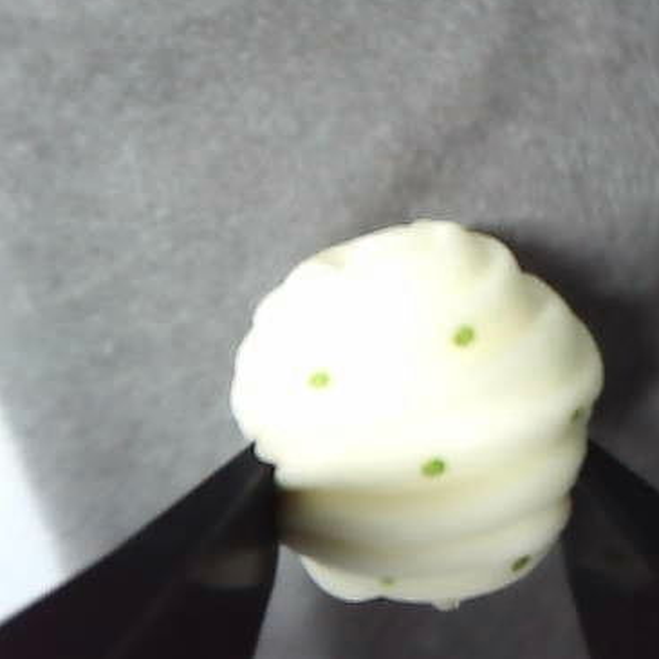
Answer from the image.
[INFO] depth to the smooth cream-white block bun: 9.6 cm
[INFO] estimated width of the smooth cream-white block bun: 4.4 cm
